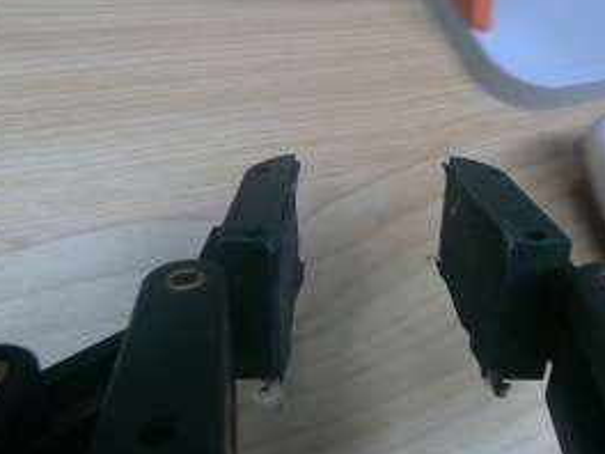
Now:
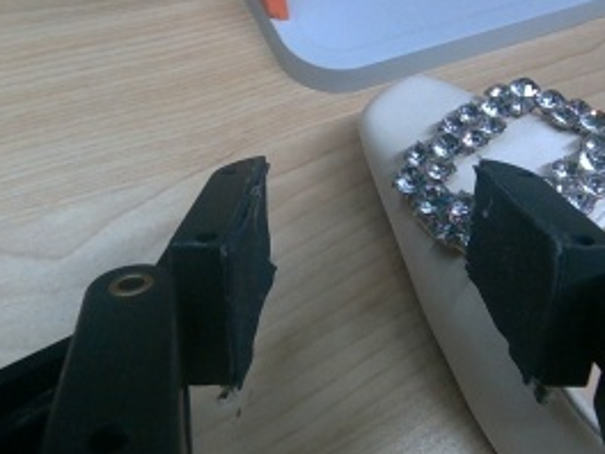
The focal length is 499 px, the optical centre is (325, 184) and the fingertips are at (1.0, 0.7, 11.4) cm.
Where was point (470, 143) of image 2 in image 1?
out of view
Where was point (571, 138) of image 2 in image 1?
out of view
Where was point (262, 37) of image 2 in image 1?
[452, 47]
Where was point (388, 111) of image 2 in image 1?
out of view
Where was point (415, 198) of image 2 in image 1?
out of view
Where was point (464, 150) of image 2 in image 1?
out of view
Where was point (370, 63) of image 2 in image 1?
[570, 84]
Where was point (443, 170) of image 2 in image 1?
out of view
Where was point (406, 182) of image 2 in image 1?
out of view
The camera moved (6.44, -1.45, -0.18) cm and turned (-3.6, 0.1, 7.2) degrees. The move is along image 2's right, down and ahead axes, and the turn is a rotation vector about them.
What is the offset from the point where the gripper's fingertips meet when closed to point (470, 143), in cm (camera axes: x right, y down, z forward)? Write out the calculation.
In image 1: out of view, so can't triangulate
Depth by eye ~ 12.7 cm
Right of the camera = (x - centre x) * depth / focal length = (470 - 325) * 12.7 / 499 = 3.7 cm
Down from the camera = (y - centre y) * depth / focal length = (143 - 184) * 12.7 / 499 = -1.0 cm
From the fingertips = (right, down, depth) - fingertips = (3.7, -1.0, 12.7) - (1.0, 0.7, 11.4) = (2.7, -1.7, 1.3) cm
Between the fingers? no
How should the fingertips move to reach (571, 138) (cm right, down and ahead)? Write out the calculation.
In image 1: out of view, so can't triangulate
Depth by eye ~ 13.0 cm
Right of the camera = (x - centre x) * depth / focal length = (571 - 325) * 13.0 / 499 = 6.4 cm
Down from the camera = (y - centre y) * depth / focal length = (138 - 184) * 13.0 / 499 = -1.2 cm
From the fingertips = (right, down, depth) - fingertips = (6.4, -1.2, 13.0) - (1.0, 0.7, 11.4) = (5.4, -1.9, 1.6) cm
Between the fingers? no
